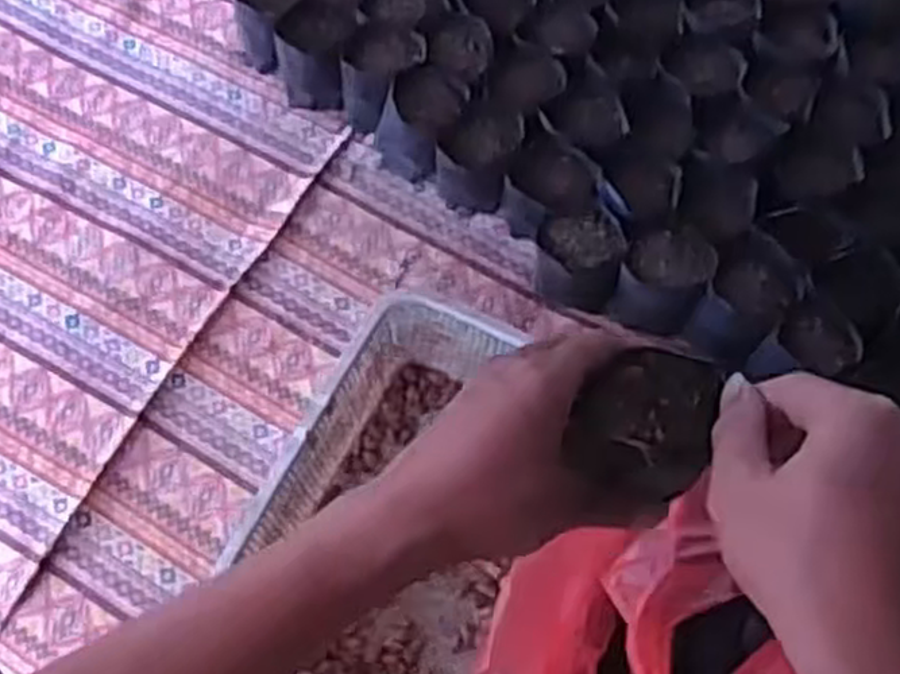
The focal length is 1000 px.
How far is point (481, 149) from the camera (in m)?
0.789
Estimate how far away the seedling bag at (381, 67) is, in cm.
84.8
